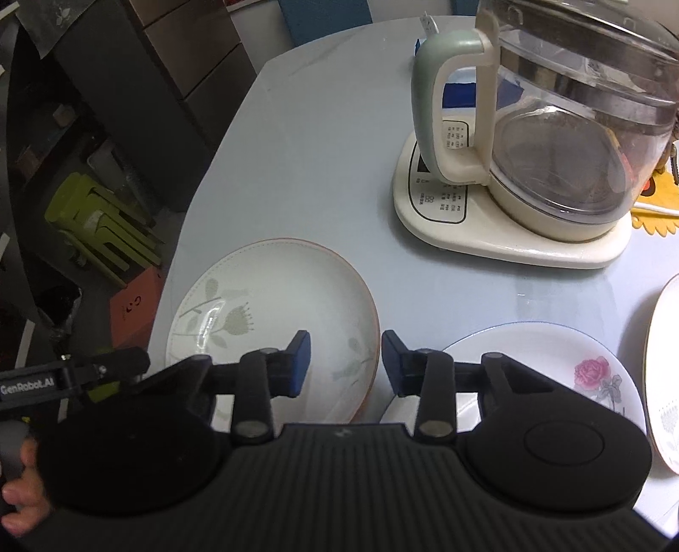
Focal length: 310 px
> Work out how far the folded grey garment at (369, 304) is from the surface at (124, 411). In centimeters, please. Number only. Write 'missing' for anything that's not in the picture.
missing
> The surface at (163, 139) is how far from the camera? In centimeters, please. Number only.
116.2
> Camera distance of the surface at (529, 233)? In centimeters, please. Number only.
21.9
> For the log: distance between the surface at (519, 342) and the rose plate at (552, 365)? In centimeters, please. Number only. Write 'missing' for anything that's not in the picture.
3.3
